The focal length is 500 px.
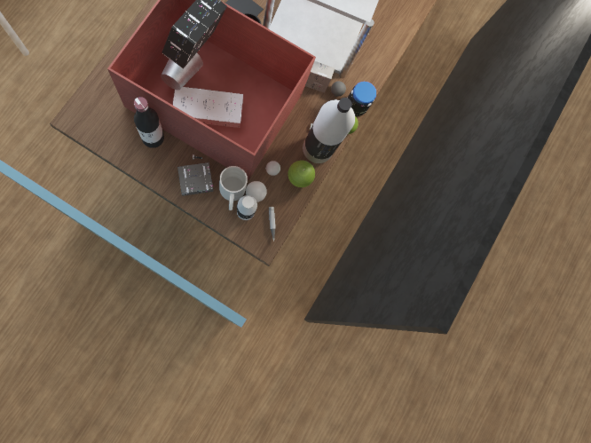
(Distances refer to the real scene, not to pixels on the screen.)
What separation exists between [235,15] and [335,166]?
3.498ft

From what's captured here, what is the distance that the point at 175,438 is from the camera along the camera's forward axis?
1921 millimetres

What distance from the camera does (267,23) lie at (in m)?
1.349

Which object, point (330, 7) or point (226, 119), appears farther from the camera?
point (226, 119)

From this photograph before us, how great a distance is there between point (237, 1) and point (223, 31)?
0.622 feet

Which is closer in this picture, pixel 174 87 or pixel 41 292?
pixel 174 87

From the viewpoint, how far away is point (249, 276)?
2075 millimetres

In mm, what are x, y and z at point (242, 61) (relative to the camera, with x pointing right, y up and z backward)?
(-153, 462, -1438)

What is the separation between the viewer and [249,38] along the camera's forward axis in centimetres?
130.7

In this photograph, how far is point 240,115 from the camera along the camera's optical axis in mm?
1370

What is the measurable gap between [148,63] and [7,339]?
1.254 meters

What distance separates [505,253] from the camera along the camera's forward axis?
2.267m

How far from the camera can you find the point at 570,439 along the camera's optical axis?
2.159 meters

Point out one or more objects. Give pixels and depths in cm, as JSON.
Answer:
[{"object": "box", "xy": [193, 28], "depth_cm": 115.9}, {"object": "bottle", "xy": [247, 207], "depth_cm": 125.4}, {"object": "jar", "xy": [362, 98], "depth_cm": 137.2}]

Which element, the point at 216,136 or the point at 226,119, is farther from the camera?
the point at 226,119

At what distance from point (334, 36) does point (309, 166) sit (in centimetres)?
42.8

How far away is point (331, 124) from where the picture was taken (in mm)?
1175

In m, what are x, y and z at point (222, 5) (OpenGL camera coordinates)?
(-0.180, 0.530, -1.217)
